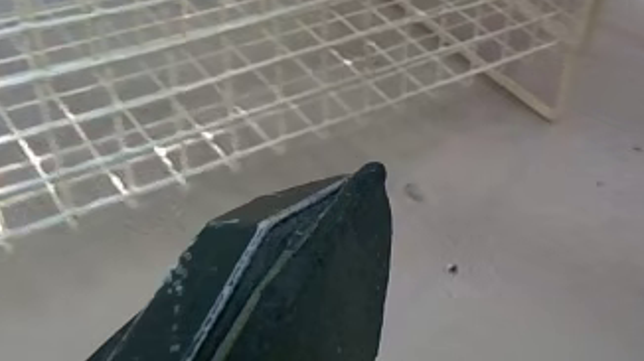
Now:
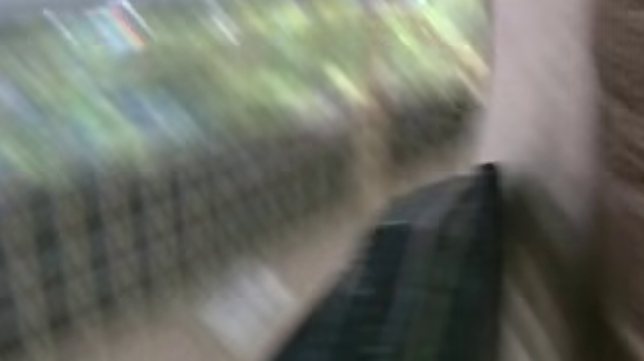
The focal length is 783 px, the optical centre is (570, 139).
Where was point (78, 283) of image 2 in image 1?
out of view
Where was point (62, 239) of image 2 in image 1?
out of view
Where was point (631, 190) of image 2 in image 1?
out of view
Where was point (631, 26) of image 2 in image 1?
out of view
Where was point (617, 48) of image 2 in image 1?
out of view
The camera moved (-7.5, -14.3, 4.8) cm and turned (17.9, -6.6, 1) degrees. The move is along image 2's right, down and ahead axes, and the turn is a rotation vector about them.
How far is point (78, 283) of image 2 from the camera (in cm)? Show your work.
In image 1: out of view, so can't triangulate
Depth ≈ 40.3 cm
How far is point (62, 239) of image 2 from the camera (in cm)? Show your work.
In image 1: out of view, so can't triangulate
Depth ≈ 40.9 cm
